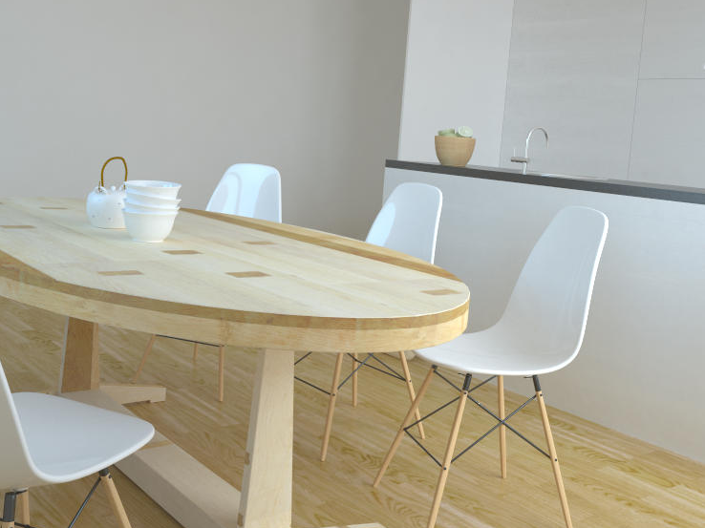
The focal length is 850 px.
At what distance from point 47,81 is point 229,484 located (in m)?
3.92

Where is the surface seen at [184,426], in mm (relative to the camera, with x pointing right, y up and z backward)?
(-585, -566, -3015)

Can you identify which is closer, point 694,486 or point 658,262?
point 694,486

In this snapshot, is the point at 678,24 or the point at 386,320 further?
the point at 678,24

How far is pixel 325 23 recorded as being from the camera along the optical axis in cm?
661

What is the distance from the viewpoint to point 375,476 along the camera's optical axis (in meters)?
2.69

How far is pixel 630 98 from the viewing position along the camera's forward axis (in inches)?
206

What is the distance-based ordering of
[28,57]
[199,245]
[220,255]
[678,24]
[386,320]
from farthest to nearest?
[28,57] > [678,24] > [199,245] > [220,255] > [386,320]

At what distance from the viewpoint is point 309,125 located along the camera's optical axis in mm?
6686

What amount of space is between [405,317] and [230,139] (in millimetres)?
4916

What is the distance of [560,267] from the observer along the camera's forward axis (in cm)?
249

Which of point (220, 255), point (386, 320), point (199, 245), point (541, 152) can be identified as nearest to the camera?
point (386, 320)

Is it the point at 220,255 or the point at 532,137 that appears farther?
the point at 532,137

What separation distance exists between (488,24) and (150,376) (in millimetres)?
3598

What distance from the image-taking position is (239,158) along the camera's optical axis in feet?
20.8

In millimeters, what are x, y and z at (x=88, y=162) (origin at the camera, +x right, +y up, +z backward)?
(-1762, 678, -5678)

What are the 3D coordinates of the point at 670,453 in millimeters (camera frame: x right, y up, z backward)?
(1156, -687, -3080)

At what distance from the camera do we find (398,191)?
3.20 meters

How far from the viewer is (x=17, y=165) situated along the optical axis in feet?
17.7

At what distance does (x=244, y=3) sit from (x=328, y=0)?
763 mm

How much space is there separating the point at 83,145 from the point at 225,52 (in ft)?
4.11

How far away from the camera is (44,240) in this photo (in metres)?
2.20

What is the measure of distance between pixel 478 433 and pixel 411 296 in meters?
1.50
